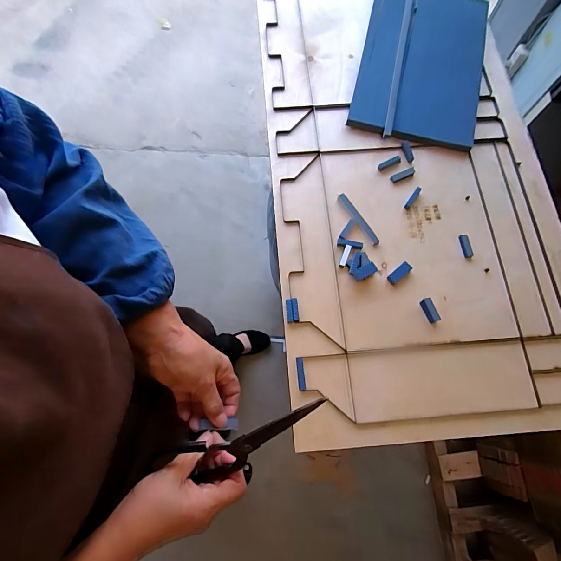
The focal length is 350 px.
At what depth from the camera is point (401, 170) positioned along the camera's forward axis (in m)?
0.61

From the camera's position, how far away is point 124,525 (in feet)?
1.01

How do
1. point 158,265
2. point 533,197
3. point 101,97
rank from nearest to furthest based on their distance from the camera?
point 158,265 < point 533,197 < point 101,97

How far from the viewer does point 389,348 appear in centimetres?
52.0

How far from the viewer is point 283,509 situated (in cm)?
128.5

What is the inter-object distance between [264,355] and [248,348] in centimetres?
6.9

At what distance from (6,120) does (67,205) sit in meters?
0.08

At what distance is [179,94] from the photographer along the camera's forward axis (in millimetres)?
1813

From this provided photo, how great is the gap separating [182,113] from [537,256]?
67.40 inches

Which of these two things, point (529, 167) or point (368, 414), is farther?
point (529, 167)

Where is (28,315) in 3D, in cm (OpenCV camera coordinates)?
(-14.4, 2.0, 19.8)

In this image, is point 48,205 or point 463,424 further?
point 463,424

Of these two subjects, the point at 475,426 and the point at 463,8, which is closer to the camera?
the point at 475,426

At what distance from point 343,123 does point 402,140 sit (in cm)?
11.1

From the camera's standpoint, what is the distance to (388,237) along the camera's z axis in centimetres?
57.1

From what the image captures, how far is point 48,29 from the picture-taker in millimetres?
2055

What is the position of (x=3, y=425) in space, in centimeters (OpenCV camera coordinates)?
(-13.3, 7.0, 16.7)

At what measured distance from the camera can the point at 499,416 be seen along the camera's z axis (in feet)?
1.60

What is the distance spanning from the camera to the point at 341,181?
0.60 meters

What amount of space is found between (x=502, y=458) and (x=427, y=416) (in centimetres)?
73.7

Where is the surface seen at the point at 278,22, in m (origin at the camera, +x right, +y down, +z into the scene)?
(-0.004, -0.536, 0.721)

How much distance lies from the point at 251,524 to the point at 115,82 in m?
2.19

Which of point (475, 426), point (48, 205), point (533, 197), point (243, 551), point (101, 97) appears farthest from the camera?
point (101, 97)
